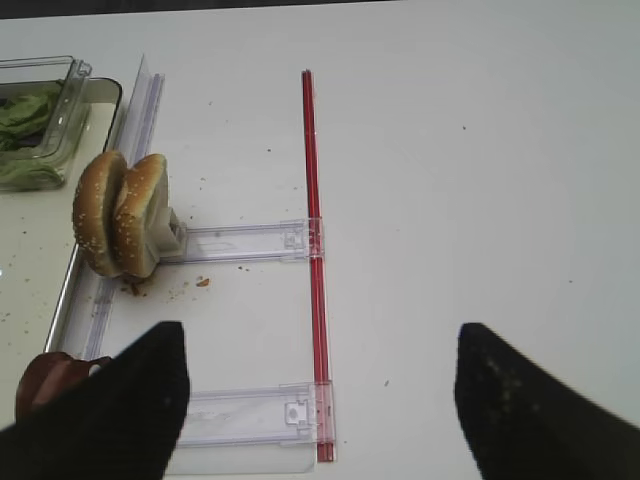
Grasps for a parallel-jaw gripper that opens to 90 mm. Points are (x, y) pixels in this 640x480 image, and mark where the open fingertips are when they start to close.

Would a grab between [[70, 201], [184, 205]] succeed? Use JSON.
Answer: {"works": true}

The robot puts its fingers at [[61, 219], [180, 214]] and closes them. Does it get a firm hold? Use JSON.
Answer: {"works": true}

